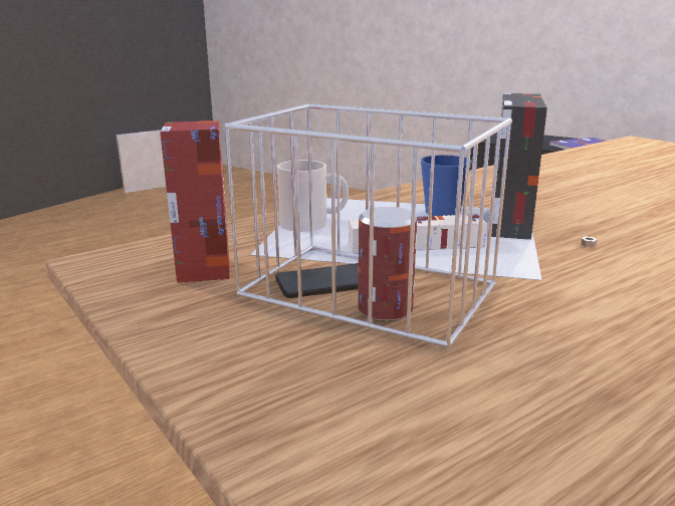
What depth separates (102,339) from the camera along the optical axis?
2.231ft

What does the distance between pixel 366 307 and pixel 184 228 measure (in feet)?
0.87

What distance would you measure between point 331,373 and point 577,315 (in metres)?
0.32

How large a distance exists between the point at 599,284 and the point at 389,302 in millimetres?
308

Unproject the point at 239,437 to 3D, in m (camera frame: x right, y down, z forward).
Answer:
(-0.083, 0.156, 0.512)

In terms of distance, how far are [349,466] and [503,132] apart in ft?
1.98

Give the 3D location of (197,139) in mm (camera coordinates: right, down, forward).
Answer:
(-173, -141, 745)

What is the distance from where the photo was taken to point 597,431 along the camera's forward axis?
0.52 meters

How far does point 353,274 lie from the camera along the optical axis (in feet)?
2.65

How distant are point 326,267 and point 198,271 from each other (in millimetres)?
173

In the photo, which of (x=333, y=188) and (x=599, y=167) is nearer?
(x=333, y=188)

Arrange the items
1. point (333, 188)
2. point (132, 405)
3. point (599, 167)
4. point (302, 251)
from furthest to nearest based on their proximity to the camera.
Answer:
point (132, 405) > point (599, 167) > point (302, 251) > point (333, 188)

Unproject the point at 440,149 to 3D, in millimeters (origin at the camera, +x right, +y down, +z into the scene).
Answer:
(98, -99, 572)

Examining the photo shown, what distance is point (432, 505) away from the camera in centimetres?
44.0

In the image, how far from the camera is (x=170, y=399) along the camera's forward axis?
1.848 ft

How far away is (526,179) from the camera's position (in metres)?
0.92

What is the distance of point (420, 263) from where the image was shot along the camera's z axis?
2.836 ft

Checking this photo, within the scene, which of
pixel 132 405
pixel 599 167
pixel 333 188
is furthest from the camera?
pixel 132 405

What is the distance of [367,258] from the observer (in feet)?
2.22

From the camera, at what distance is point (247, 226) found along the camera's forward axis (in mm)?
1024

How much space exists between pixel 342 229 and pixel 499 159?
27.5 cm

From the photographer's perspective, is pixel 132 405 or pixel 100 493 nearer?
pixel 100 493
